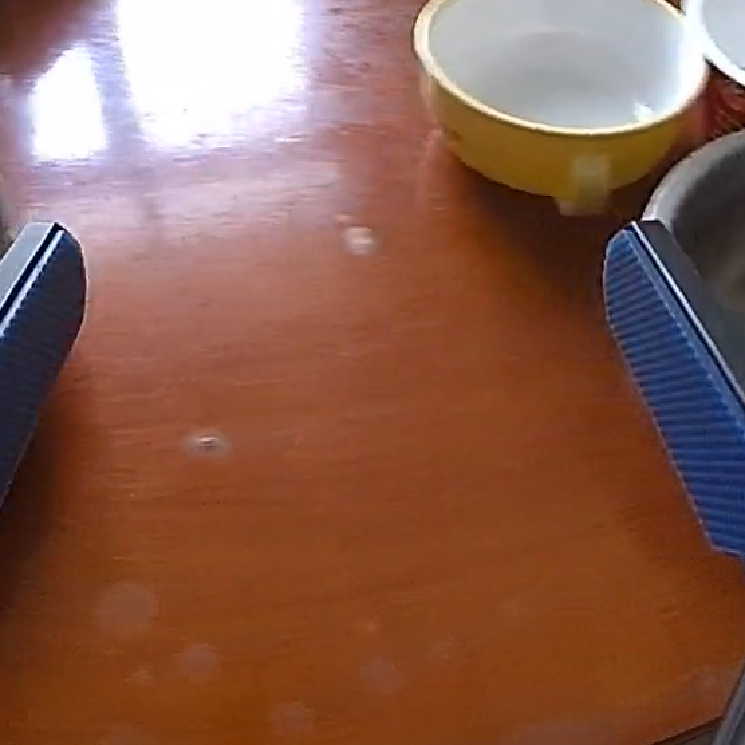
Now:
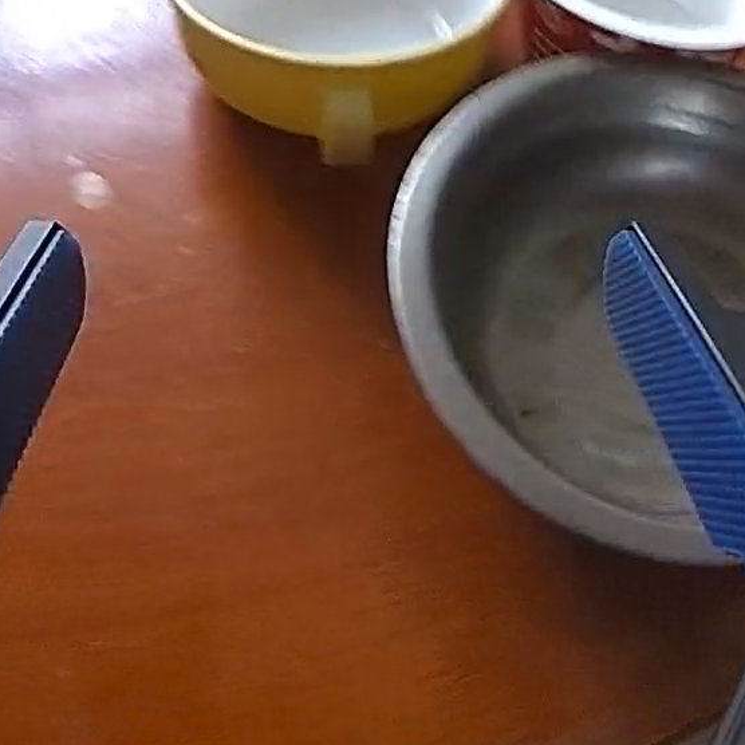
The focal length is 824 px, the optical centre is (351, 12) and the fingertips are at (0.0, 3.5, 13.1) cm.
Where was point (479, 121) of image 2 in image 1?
[690, 180]
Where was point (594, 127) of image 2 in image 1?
out of view
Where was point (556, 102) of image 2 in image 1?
out of view
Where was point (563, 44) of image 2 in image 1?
[742, 120]
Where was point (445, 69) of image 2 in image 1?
[658, 139]
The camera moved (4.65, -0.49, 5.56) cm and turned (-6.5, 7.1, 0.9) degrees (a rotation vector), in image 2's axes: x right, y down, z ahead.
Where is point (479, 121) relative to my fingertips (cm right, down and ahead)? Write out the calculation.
Match in image 1: (690, 180)
Lens distortion: too large to triangulate
Depth: about 20.7 cm
Right of the camera = (x - centre x) * depth / focal length = (479 - 351) * 20.7 / 824 = 3.2 cm
Down from the camera = (y - centre y) * depth / focal length = (121 - 12) * 20.7 / 824 = 2.7 cm
Offset = (right, down, depth) - fingertips = (3.2, 2.7, 20.7) - (0.0, 3.5, 13.1) = (3.2, -0.8, 7.6) cm
Between the fingers? no
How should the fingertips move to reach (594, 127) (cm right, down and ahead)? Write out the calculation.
Match in image 1: out of view, so can't triangulate
Depth: about 22.4 cm
Right of the camera: about 6.9 cm
Down from the camera: about 3.3 cm
Offset = (right, down, depth) - fingertips = (6.9, 3.3, 22.4) - (0.0, 3.5, 13.1) = (6.9, -0.2, 9.3) cm
Between the fingers? no
